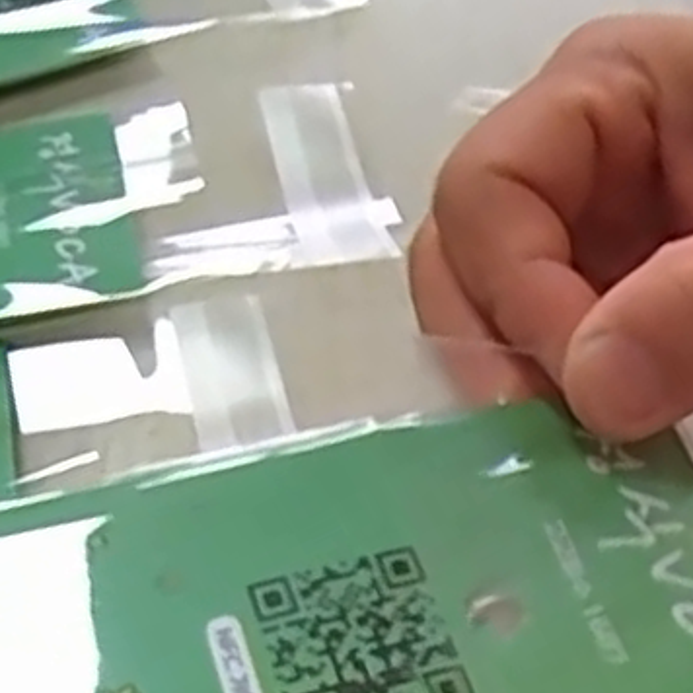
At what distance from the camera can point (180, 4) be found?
0.340 m

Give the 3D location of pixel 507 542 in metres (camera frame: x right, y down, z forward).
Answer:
(0.022, 0.027, 0.177)

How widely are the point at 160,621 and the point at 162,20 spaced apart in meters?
0.212

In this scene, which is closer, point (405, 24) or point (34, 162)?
point (34, 162)

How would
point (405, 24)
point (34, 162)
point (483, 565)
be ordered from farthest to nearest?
point (405, 24)
point (34, 162)
point (483, 565)

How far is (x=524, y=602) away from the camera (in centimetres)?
17.1

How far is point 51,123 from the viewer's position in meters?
0.315

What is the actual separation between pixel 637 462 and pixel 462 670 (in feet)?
0.155

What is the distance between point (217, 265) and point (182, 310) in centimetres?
1.3

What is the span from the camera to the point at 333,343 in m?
0.277

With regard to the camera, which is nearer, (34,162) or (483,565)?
(483,565)

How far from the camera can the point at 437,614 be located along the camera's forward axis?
0.167 m

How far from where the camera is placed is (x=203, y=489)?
0.580 feet

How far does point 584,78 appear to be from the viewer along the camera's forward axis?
201mm

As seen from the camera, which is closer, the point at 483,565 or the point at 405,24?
the point at 483,565

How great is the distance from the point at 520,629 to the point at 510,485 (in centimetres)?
2.3

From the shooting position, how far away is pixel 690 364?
18.4 cm

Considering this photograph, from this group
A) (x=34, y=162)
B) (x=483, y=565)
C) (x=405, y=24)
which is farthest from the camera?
(x=405, y=24)

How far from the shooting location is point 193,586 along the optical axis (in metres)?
0.166

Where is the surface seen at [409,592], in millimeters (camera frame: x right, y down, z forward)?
(8, 33, 168)

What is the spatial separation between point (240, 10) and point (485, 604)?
0.714ft

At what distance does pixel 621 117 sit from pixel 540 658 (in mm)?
85

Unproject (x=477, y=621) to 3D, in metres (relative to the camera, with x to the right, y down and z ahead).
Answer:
(0.017, 0.037, 0.168)
